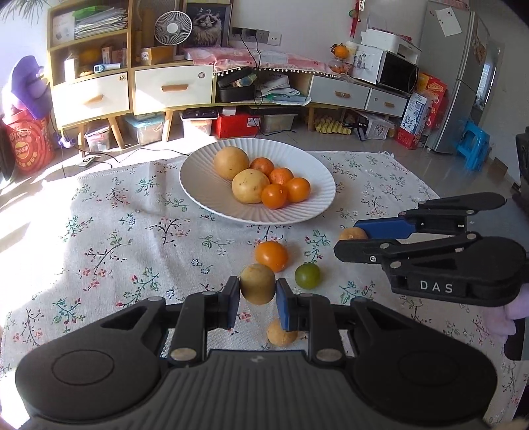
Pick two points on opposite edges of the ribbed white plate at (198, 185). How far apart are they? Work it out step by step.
Actual size ≈ 20.7 cm
Edge pixels: (178, 175), (335, 188)
Size in pixels = √((335 − 178)² + (188 − 175)²) = 158 px
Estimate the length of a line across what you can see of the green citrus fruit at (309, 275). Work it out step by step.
Actual size ≈ 2.7 cm
Edge pixels: (294, 277), (320, 275)
Size in pixels = √((320 − 294)² + (277 − 275)²) = 26 px
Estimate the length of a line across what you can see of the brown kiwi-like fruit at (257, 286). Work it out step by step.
Actual size ≈ 2.5 cm
Edge pixels: (257, 263), (257, 305)
Size in pixels = 305 − 263 = 42 px
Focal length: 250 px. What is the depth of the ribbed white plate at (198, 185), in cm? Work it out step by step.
Depth = focal length × actual size / size in pixels = 250 × 20.7 / 158 = 32.8 cm
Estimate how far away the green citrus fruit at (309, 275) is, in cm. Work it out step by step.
Depth = focal length × actual size / size in pixels = 250 × 2.7 / 26 = 26.0 cm
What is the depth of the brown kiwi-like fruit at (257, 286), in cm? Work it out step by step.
Depth = focal length × actual size / size in pixels = 250 × 2.5 / 42 = 14.9 cm
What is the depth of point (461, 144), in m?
1.785
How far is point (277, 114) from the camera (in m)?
1.268
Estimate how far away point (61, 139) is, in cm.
86.7
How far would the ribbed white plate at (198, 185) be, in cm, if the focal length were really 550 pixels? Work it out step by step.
Depth = focal length × actual size / size in pixels = 550 × 20.7 / 158 = 72.1 cm
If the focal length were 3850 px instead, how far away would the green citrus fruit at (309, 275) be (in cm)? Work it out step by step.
Depth = focal length × actual size / size in pixels = 3850 × 2.7 / 26 = 399.8 cm
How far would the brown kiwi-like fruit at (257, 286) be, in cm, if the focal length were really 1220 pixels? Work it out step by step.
Depth = focal length × actual size / size in pixels = 1220 × 2.5 / 42 = 72.6 cm
